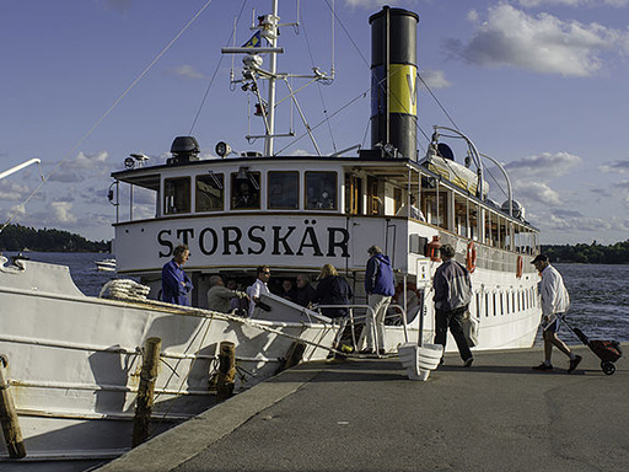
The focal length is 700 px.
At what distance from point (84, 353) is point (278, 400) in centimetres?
214

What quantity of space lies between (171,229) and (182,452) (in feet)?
24.1

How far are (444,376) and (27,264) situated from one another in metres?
5.21

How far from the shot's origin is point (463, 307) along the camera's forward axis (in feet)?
32.3

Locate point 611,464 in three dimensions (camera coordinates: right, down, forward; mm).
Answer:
(2223, 1710, 5400)

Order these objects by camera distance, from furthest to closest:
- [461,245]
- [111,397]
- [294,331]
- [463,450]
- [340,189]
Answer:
[461,245] > [340,189] > [294,331] > [111,397] > [463,450]

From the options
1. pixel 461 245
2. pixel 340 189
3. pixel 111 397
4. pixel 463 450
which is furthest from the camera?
pixel 461 245

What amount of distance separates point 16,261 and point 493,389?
5.47 m

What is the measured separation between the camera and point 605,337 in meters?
30.0

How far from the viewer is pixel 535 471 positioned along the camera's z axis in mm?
5162

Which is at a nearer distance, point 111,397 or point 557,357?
point 111,397

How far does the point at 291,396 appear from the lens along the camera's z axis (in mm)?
7564

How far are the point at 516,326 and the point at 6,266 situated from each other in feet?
56.1

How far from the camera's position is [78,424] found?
24.8 ft

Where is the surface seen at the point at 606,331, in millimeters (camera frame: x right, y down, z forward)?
(13587, 4440, 33549)

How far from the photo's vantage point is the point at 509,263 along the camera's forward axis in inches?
793

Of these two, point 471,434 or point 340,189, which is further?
point 340,189

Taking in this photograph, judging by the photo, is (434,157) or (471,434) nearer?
(471,434)

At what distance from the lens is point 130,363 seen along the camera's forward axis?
25.4 feet

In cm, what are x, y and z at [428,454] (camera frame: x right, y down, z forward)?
(87, 168, 547)

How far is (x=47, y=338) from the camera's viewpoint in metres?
7.20

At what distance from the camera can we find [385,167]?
505 inches

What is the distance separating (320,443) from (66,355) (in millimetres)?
3157
